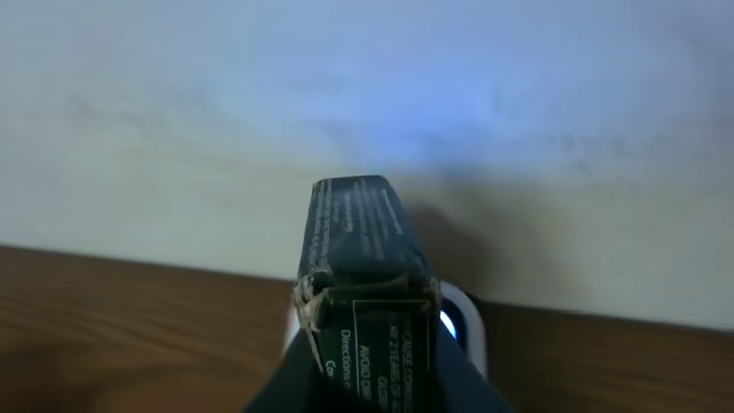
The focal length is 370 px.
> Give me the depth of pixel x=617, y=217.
186mm.
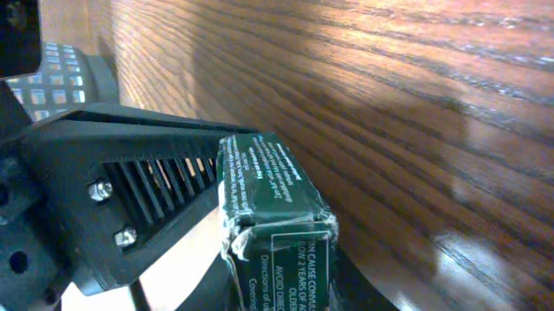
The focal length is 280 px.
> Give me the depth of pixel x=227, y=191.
79mm.
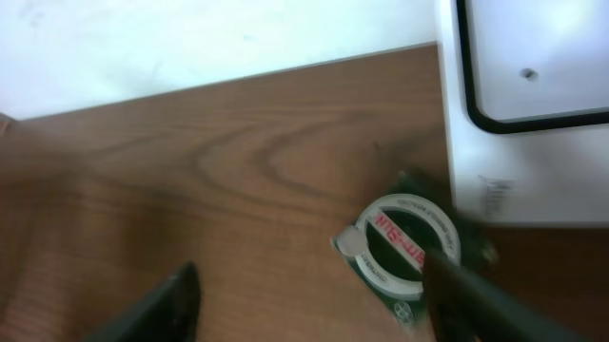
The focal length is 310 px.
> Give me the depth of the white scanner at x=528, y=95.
129mm.
